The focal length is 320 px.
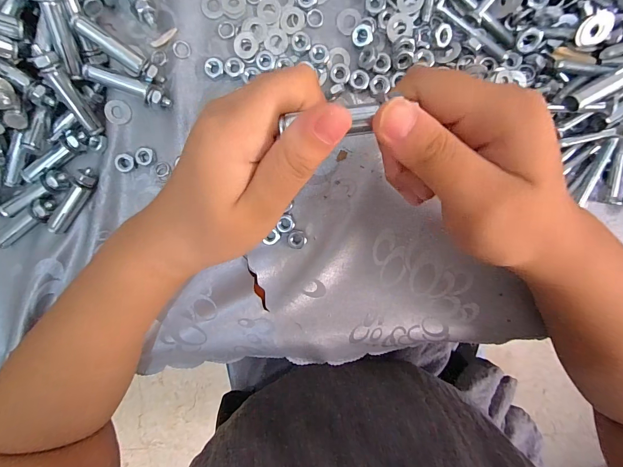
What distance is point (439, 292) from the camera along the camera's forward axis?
0.24 m

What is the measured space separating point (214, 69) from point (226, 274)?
0.476 feet

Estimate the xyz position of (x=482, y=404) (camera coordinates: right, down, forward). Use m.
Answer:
(0.191, 0.193, 0.362)

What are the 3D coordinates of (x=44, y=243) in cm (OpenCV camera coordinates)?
(-20.2, 0.8, 23.1)

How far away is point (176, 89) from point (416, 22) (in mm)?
167

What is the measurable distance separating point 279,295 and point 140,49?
20.0 cm

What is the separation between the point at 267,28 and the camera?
8.53 inches

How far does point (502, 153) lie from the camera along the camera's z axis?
0.405 ft

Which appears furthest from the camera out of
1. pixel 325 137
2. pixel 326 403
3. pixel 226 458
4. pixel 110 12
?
pixel 326 403

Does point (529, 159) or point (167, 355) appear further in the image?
point (167, 355)

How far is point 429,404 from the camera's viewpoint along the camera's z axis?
27.8cm

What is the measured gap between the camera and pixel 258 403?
1.109 ft

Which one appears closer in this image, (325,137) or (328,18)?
(325,137)

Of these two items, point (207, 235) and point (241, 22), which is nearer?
point (207, 235)

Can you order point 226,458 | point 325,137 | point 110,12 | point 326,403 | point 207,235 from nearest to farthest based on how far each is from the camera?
point 325,137 < point 207,235 < point 110,12 < point 226,458 < point 326,403

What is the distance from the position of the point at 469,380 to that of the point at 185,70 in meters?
0.41

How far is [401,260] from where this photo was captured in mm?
236

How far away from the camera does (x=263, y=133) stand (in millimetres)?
122

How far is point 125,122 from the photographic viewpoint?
22.3cm

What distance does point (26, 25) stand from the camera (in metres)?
0.20

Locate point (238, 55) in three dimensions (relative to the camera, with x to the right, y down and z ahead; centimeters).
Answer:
(-5.0, -12.2, 21.7)

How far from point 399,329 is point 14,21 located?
0.32 metres

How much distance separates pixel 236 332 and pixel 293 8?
234 mm
